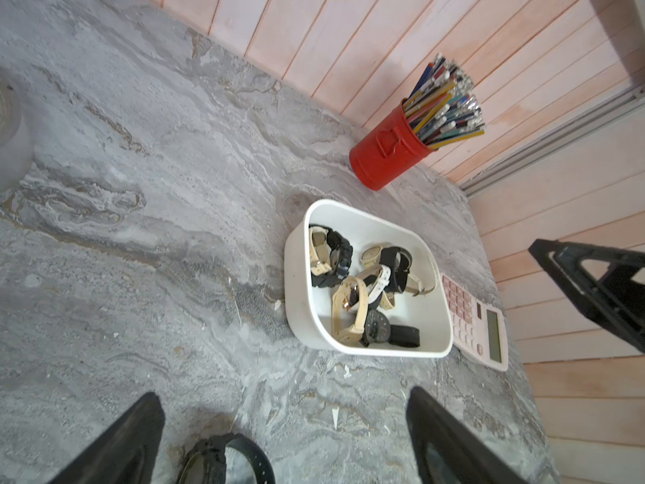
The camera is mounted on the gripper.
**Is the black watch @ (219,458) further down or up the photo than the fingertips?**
down

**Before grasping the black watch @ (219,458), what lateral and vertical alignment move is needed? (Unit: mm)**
left 46 millimetres, down 120 millimetres

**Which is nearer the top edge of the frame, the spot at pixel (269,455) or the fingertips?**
the fingertips

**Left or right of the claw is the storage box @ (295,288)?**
right

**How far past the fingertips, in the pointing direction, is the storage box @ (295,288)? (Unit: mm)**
171 millimetres

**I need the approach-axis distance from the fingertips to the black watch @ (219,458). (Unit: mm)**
45 millimetres

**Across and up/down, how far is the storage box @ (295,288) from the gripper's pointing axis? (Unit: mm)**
right 11 millimetres, down 76 millimetres

